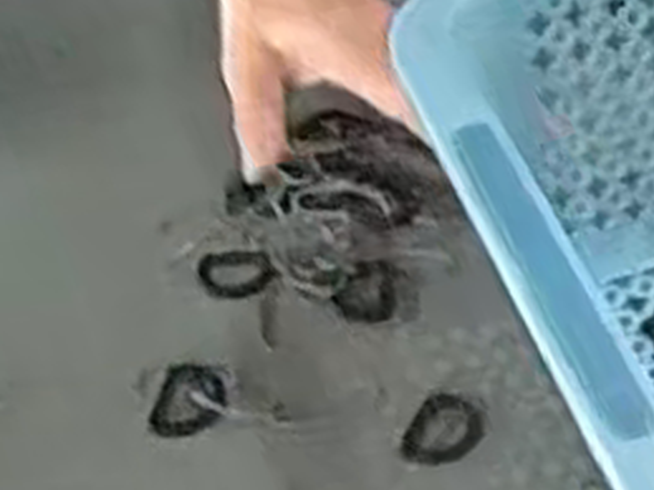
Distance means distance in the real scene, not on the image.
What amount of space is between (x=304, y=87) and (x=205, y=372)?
0.145 metres

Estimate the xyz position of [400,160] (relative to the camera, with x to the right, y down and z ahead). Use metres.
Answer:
(0.029, -0.033, 0.650)

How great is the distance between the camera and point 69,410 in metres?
0.579

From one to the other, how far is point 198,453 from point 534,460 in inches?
4.35

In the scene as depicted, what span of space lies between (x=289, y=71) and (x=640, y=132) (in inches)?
6.10

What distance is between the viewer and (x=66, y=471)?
1.817 feet

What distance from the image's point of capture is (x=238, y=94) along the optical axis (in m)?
0.654

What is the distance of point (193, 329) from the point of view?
0.605 metres

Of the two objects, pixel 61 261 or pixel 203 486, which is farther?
pixel 61 261

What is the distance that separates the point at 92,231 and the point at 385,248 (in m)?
0.120

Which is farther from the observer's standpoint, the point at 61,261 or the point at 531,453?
the point at 61,261

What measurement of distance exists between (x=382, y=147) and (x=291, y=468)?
164 millimetres

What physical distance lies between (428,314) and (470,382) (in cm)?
3.8

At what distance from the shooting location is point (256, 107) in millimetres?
656

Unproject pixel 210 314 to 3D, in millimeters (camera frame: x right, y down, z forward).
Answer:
(-42, 25, 610)

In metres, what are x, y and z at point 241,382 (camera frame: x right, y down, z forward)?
(-0.029, 0.047, 0.579)

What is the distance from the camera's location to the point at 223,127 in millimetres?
658

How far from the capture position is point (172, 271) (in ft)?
2.062

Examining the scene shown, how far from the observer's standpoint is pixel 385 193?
64.3cm

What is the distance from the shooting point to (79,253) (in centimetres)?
65.2
